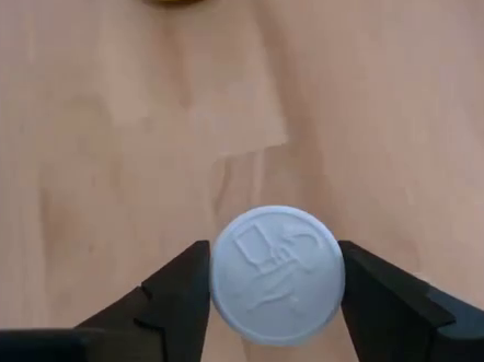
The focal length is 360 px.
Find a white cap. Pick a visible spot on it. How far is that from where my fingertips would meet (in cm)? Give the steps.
Where the fingertips would meet: at (278, 253), depth ≈ 10.9 cm
White cap: at (276, 266), depth ≈ 9.7 cm
Ahead = object depth - fingertip depth = 9.7 - 10.9 = -1.2 cm
Right of the fingertips ≈ -0.2 cm
Down from the fingertips ≈ 0.1 cm
Straight-line distance = √(ahead² + right² + down²) = √((-1.2)² + (-0.2)² + 0.1²) = 1.2 cm
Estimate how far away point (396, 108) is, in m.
0.188
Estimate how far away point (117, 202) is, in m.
0.190
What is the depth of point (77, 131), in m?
0.201
